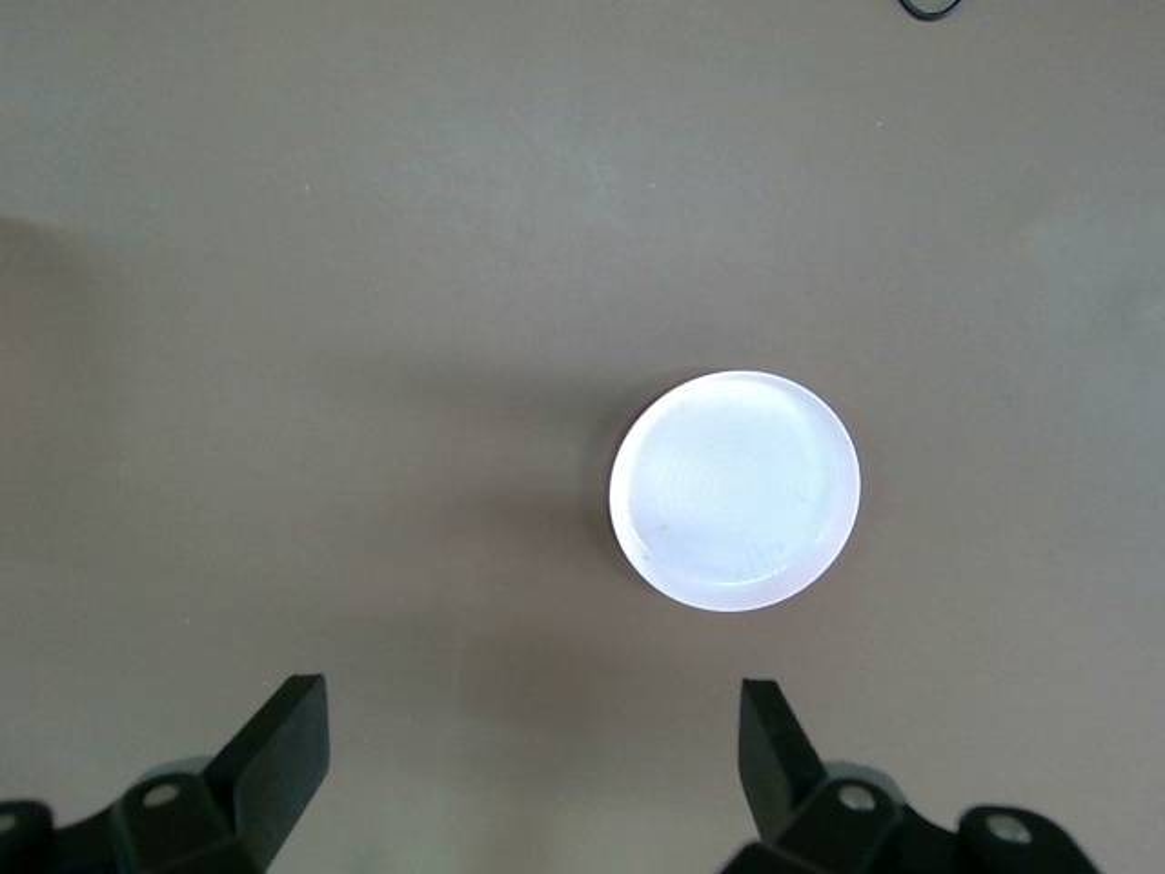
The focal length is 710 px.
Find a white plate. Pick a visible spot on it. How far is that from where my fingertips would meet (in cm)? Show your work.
Where the fingertips would meet: at (540, 696), depth: about 16.4 cm
White plate: at (734, 474), depth: about 53.6 cm
Ahead = object depth - fingertip depth = 53.6 - 16.4 = 37.2 cm
Right of the fingertips: about 12.3 cm
Down from the fingertips: about -3.4 cm
Straight-line distance = sqrt(ahead^2 + right^2 + down^2) = sqrt(37.2^2 + 12.3^2 + (-3.4)^2) = 39.3 cm
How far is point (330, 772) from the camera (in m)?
0.597
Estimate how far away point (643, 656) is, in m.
0.575
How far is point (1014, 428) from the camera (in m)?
0.535
